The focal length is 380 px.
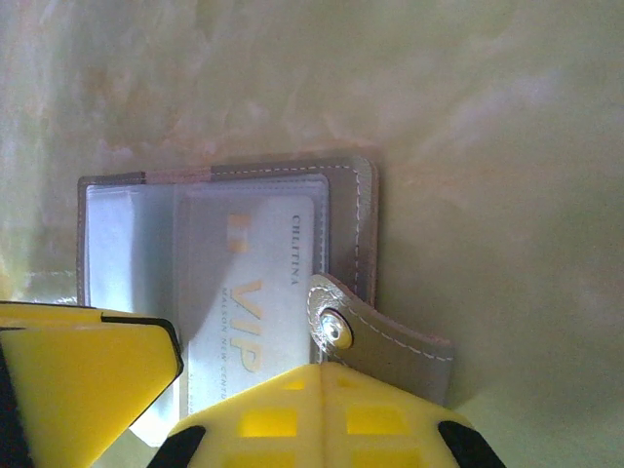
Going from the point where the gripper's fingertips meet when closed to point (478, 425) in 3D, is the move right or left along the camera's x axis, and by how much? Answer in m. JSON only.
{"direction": "right", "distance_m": 0.032}

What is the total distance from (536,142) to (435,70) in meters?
0.027

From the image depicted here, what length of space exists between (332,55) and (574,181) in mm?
64

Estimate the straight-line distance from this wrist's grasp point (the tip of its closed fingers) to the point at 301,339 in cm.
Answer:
1.2

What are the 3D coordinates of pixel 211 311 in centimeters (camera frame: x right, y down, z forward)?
(-3.2, 2.4, 11.7)

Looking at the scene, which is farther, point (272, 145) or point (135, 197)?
point (135, 197)

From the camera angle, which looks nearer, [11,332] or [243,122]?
[11,332]

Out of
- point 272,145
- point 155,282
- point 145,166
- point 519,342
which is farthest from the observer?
point 145,166

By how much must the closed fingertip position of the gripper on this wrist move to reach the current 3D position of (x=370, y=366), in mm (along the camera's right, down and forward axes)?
(10, -8, -10)

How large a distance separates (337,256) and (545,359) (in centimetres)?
4.7

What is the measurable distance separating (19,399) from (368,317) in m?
0.071

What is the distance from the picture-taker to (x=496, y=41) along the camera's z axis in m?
0.074

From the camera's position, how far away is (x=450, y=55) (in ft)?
0.261

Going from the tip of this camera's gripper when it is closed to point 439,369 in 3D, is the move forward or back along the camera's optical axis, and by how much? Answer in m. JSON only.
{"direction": "back", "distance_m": 0.017}

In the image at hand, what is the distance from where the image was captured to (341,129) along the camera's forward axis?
0.318 feet

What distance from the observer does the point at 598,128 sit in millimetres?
65

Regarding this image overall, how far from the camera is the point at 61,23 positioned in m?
0.205

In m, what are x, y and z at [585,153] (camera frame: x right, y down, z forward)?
(0.048, -0.014, 0.066)

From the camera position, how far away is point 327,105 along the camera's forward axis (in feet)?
0.326

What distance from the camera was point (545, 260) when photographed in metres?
0.070

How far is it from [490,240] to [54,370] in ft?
0.309

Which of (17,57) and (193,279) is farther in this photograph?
(17,57)

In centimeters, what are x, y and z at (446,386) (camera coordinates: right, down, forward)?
(2.8, 3.2, 7.9)

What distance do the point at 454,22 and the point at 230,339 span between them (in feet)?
0.325

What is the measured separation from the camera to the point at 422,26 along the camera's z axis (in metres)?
0.083

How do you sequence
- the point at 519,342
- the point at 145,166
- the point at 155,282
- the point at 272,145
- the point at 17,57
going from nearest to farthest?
1. the point at 519,342
2. the point at 272,145
3. the point at 155,282
4. the point at 145,166
5. the point at 17,57

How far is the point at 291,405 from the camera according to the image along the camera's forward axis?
0.071 m
